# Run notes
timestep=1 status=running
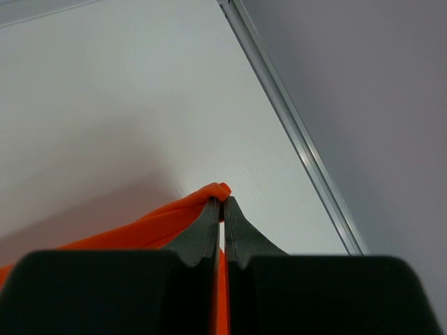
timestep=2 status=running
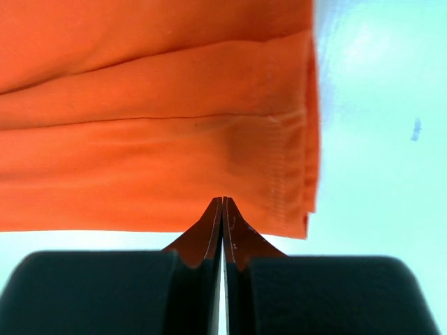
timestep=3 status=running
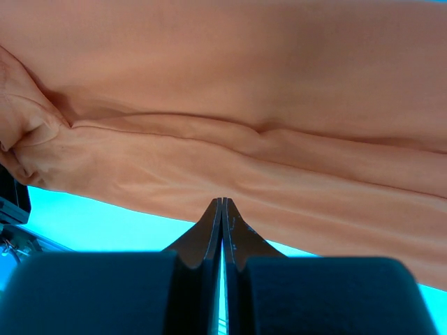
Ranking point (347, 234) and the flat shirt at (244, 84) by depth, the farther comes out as point (347, 234).
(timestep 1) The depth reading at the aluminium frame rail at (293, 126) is 401 mm.
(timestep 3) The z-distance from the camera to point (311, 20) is 139 mm.
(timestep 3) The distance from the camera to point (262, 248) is 80 mm.
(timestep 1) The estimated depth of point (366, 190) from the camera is 378 mm.
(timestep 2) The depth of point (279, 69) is 127 mm.
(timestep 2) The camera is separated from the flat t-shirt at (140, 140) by 156 mm.
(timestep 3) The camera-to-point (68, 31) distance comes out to 197 mm.
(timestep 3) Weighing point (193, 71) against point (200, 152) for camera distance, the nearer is point (193, 71).
